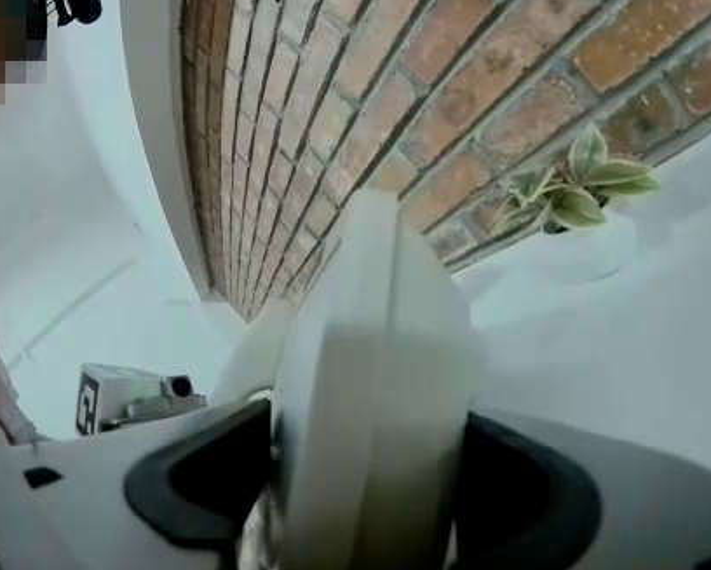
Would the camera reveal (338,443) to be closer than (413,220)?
Yes

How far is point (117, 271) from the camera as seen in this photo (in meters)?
1.691

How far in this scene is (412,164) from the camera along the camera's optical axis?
0.293 meters

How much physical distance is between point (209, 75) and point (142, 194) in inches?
28.18

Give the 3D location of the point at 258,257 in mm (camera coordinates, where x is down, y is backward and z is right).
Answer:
(-89, -818, -313)

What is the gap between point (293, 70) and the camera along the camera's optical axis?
0.966ft

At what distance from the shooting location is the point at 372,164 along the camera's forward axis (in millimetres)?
328

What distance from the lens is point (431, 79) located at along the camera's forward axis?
213mm

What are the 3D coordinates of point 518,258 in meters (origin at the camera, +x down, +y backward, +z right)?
(-0.026, -0.248, 0.169)

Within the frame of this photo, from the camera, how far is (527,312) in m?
0.192

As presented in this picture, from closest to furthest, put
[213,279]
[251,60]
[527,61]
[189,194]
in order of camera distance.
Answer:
[527,61]
[251,60]
[189,194]
[213,279]

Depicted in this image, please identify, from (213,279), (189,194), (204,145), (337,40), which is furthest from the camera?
(213,279)

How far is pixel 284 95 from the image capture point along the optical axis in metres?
0.333

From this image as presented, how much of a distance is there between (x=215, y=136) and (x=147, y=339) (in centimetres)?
181.8

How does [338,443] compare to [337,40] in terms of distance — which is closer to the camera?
[338,443]

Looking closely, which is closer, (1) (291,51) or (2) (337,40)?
(2) (337,40)

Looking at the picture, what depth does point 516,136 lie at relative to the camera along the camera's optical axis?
0.663 ft

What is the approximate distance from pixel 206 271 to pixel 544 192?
1728 millimetres

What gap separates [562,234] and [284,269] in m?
0.692

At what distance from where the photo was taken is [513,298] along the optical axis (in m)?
0.214

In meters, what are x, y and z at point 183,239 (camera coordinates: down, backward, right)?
(-0.189, -0.995, -0.732)

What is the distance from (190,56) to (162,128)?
0.628 ft

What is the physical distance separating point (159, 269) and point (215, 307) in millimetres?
582
